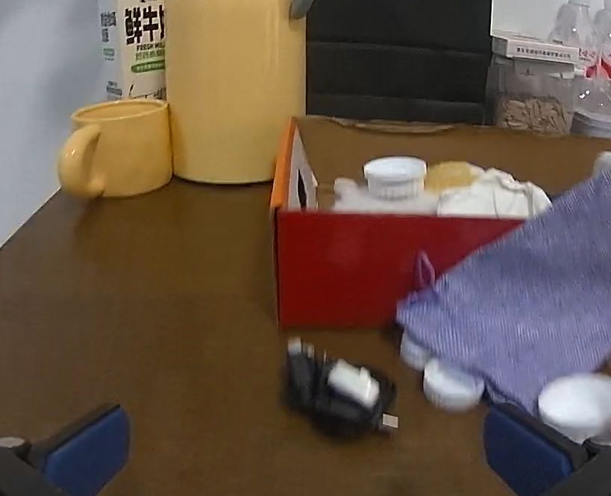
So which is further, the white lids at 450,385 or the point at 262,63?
point at 262,63

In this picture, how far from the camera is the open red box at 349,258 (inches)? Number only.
11.1

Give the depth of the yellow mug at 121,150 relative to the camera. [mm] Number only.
483

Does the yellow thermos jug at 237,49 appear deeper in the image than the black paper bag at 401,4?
no

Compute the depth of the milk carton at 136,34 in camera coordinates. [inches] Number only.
21.3

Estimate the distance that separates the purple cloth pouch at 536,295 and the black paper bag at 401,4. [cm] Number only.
44.1

